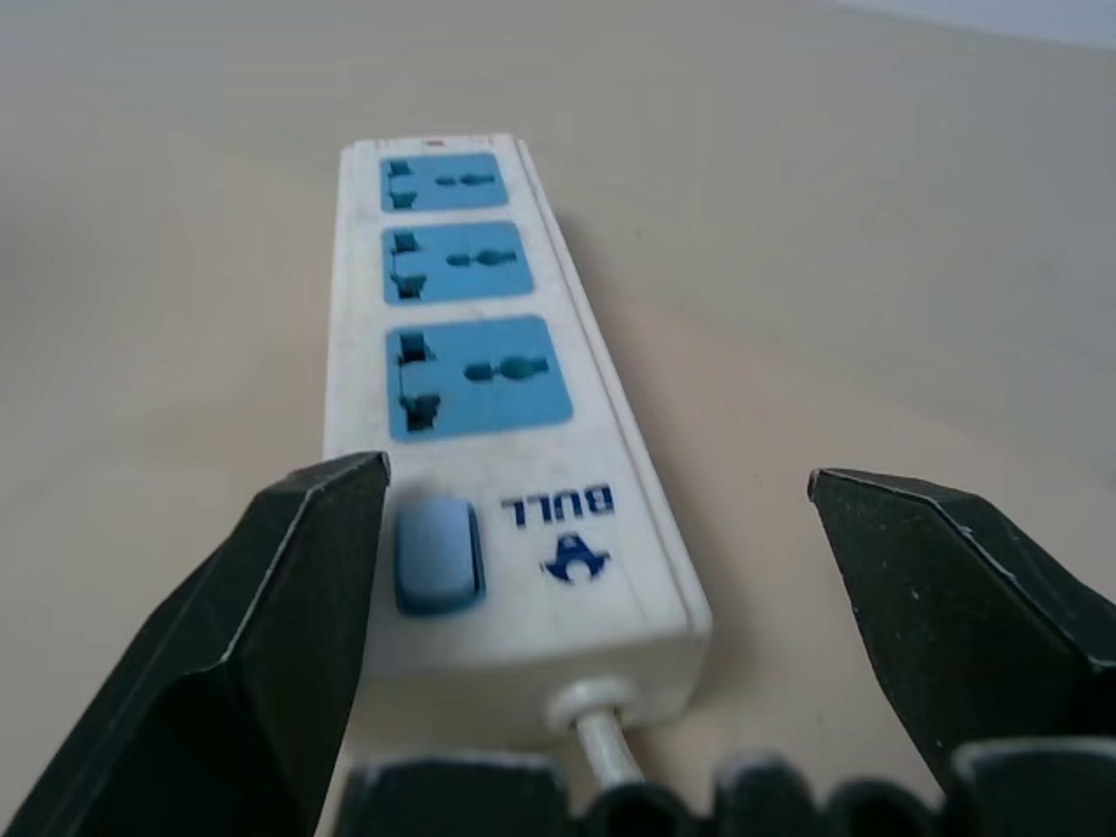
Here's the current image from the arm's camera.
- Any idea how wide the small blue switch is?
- approx. 0.5 in
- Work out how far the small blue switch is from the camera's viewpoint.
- approx. 3.8 in
